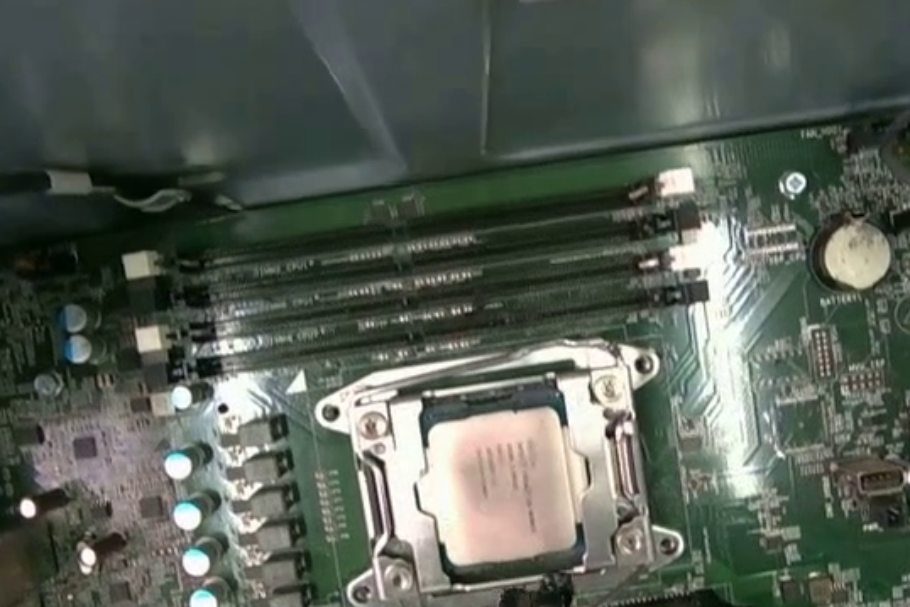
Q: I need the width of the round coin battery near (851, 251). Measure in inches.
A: 0.9 inches
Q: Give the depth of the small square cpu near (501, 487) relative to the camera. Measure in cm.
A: 19.6 centimetres
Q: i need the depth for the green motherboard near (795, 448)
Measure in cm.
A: 20.6 centimetres
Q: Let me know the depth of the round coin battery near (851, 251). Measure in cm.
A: 19.7 centimetres
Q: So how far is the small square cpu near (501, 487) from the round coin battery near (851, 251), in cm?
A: 12.5 centimetres
